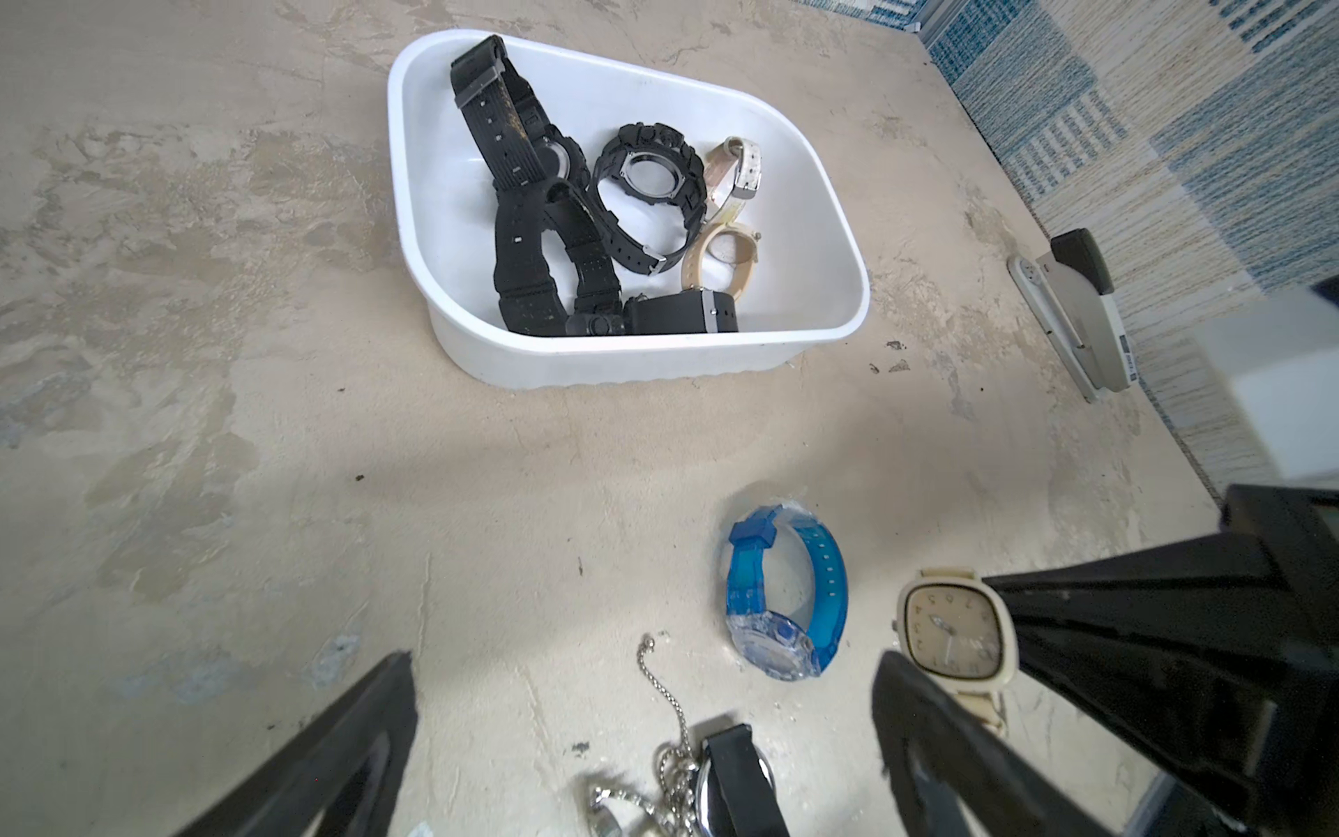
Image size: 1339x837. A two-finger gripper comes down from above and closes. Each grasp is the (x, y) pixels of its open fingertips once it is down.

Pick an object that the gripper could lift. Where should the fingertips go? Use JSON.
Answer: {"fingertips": [[764, 495], [801, 694]]}

